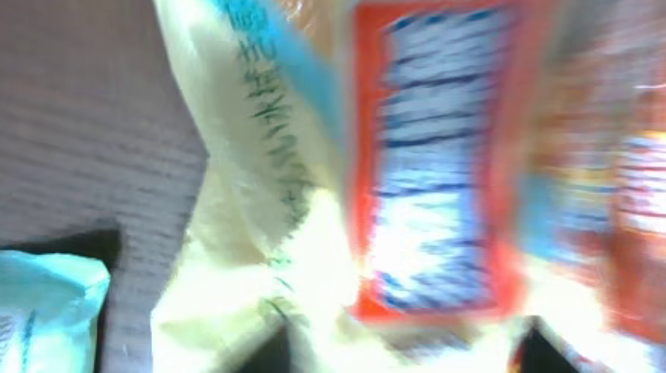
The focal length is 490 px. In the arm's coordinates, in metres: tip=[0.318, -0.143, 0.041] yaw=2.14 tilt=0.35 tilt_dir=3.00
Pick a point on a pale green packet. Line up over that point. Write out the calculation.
Pale green packet: at (8, 304)
Going straight down, the gripper lands at: (372, 278)
Gap right in the image ≈ -0.087 m
Gap up in the image ≈ -0.004 m
Image right, in the arm's axes = (cos(yaw), sin(yaw)) = (cos(2.14), sin(2.14)) = (-0.539, 0.842)
Image up, in the arm's axes = (-sin(yaw), cos(yaw)) = (-0.842, -0.539)
Move = gap right × image right + gap up × image up = -0.087 × (-0.539, 0.842) + (-0.004) × (-0.842, -0.539) = (0.050, -0.071) m
Target = tip + move = (0.318, -0.143) + (0.050, -0.071) = (0.368, -0.214) m
Distance to move = √(0.050² + (-0.071)²) = 0.087 m
Lined up to begin with (within 0.02 m)? 0.087 ≥ 0.02, so no
